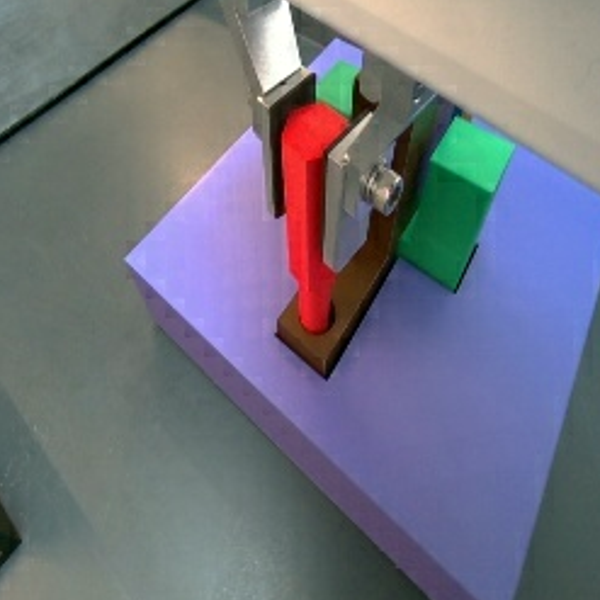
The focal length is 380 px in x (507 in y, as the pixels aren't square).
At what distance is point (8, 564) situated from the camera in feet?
0.67

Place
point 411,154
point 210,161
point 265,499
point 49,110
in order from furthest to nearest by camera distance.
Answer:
point 49,110 > point 210,161 > point 265,499 > point 411,154

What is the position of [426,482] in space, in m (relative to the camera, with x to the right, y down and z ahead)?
(0.056, 0.060, 0.167)

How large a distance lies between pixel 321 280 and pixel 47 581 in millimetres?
190

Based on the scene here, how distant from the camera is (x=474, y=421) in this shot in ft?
0.59

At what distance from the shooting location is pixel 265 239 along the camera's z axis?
0.23m

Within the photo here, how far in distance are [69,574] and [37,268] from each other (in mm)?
177

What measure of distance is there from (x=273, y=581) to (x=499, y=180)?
0.611ft

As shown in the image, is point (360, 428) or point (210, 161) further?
point (210, 161)

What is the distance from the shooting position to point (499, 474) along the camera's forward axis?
168 millimetres

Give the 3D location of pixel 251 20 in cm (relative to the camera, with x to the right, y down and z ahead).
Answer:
(-1.6, -6.7, 12.0)

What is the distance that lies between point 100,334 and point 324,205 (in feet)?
0.66

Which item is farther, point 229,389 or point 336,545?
point 229,389

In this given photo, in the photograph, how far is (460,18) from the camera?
0.211 ft

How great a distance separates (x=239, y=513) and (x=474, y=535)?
122mm

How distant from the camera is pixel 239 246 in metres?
0.23

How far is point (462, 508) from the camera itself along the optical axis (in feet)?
0.53

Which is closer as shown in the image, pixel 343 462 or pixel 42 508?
pixel 343 462

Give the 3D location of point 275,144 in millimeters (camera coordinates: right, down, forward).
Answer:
(-9, -42, 135)

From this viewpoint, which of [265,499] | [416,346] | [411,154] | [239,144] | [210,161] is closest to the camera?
[411,154]

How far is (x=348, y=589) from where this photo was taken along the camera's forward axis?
19.7cm

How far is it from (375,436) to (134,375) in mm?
163

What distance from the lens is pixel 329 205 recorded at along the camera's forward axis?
0.13m
